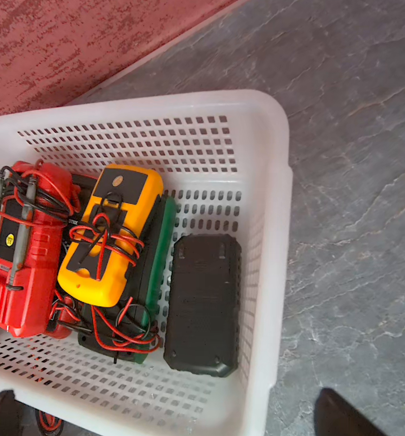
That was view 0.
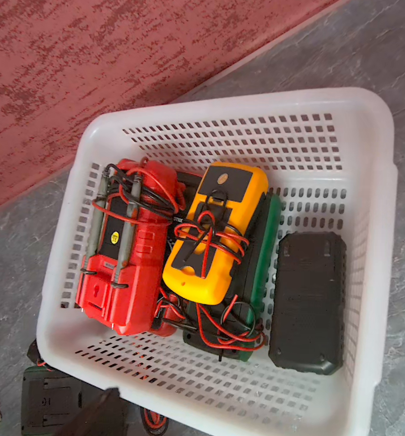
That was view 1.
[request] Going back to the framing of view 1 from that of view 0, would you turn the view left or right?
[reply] Left.
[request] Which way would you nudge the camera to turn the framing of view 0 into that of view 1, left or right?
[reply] Left.
